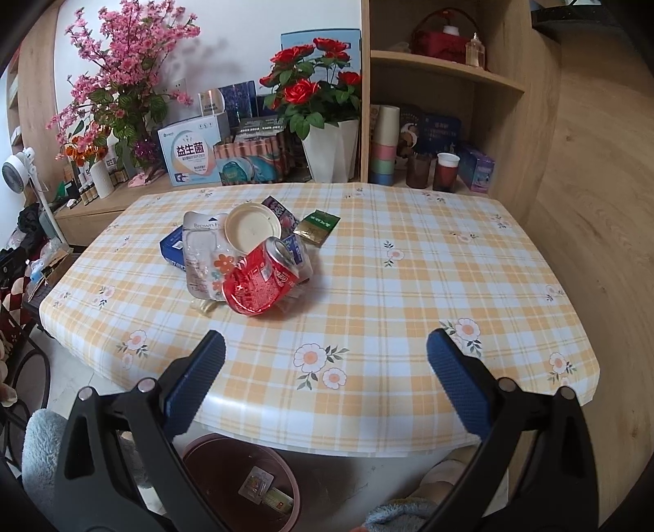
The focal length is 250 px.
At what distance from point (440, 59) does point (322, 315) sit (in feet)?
1.968

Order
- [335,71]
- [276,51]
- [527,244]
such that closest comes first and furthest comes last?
1. [527,244]
2. [335,71]
3. [276,51]

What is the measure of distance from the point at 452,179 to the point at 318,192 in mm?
386

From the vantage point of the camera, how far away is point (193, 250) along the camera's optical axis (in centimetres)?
34.4

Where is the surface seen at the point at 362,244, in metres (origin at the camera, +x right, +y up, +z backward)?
(0.063, 0.033, -0.446)

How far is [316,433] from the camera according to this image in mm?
220

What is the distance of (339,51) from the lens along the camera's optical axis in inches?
18.05

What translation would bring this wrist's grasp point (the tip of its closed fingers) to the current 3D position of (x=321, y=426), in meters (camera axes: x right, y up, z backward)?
(-0.007, -0.134, -0.094)

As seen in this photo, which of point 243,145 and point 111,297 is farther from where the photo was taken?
point 243,145

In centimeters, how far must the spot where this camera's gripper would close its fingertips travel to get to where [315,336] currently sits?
18.8

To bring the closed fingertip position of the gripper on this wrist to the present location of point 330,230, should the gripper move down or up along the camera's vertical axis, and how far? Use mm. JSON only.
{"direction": "up", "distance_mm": 98}

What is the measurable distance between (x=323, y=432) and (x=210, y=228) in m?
0.341

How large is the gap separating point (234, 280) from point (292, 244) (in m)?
0.107

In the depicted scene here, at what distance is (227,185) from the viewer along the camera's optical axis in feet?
2.354

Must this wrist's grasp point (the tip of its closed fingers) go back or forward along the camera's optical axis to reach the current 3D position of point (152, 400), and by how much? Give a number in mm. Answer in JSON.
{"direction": "back", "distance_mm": 72}

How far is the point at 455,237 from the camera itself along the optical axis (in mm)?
458

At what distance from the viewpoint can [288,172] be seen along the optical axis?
75.6 cm

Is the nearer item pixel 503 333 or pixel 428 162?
pixel 503 333

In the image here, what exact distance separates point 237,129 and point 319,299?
704mm

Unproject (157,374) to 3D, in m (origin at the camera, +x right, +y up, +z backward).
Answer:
(-0.223, -0.147, -0.253)

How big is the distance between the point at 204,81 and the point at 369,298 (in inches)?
43.36

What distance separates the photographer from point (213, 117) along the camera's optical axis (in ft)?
2.073

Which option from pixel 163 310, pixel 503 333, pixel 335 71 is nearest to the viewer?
pixel 503 333

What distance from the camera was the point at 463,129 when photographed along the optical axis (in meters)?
0.757

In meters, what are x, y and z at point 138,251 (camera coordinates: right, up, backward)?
(-0.431, 0.026, -0.458)

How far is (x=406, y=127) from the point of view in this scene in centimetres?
69.6

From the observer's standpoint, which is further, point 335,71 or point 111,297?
point 335,71
